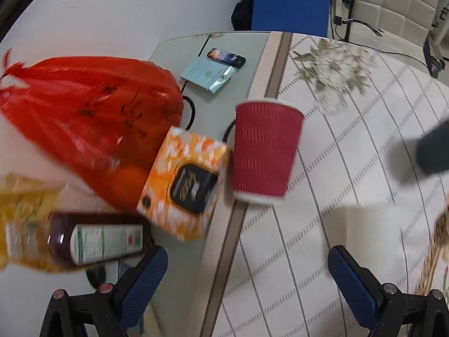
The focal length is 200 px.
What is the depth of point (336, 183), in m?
0.253
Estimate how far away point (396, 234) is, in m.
0.223
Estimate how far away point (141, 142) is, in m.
0.253
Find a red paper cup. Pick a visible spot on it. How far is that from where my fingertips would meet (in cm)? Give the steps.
Where the fingertips would meet: at (246, 239), depth ≈ 13.1 cm
Red paper cup: at (269, 126), depth ≈ 21.9 cm
Ahead = object depth - fingertip depth = 21.9 - 13.1 = 8.8 cm
Right of the fingertips ≈ 2.6 cm
Down from the fingertips ≈ -10.6 cm
Total distance = √(ahead² + right² + down²) = √(8.8² + 2.6² + (-10.6)²) = 14.0 cm
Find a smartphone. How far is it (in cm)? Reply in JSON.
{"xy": [226, 58], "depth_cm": 30.5}
